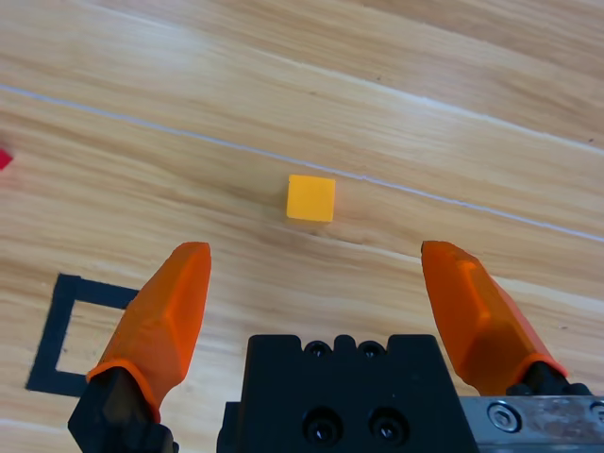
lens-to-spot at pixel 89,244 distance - 13.2 inches.
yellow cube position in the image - 310,197
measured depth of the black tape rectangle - 13.1 inches.
